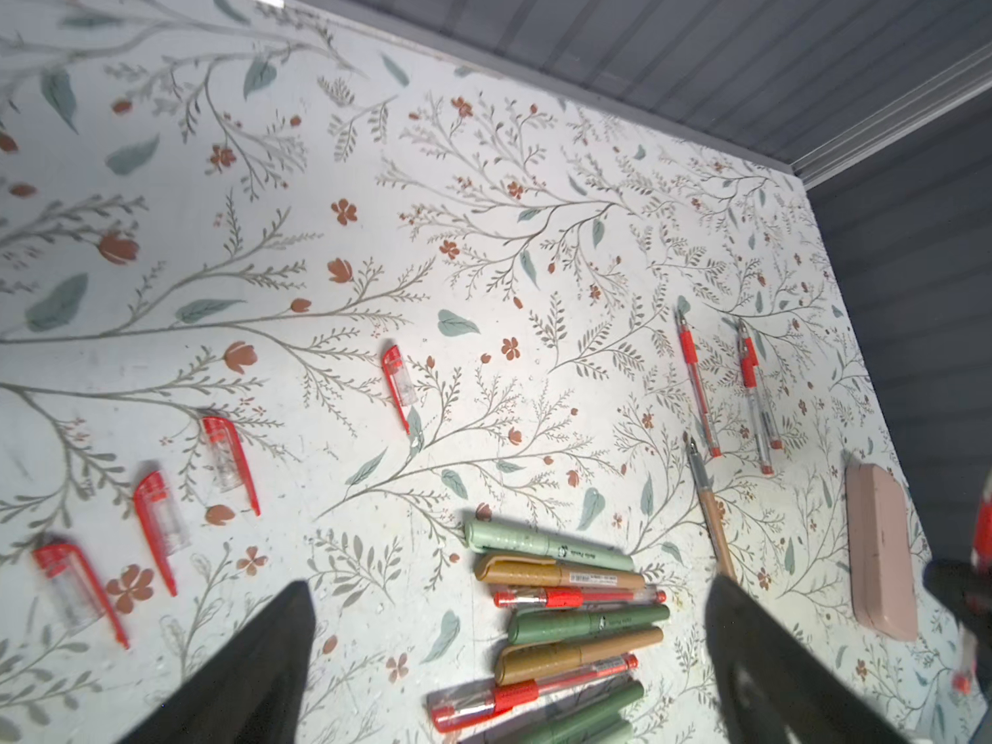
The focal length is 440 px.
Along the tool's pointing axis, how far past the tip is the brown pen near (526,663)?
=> 91 millimeters.
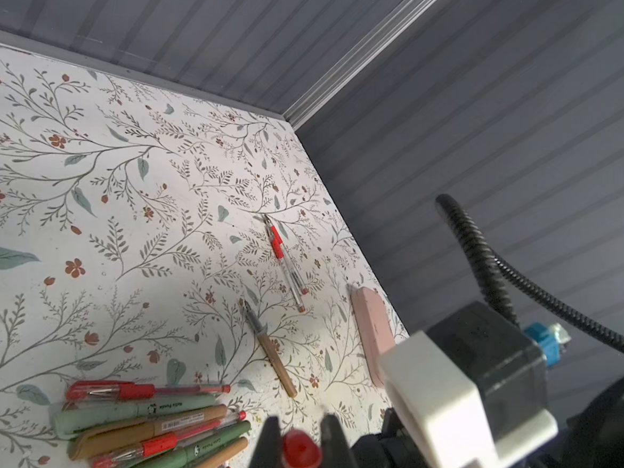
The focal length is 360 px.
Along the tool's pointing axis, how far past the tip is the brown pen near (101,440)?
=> 102 millimeters.
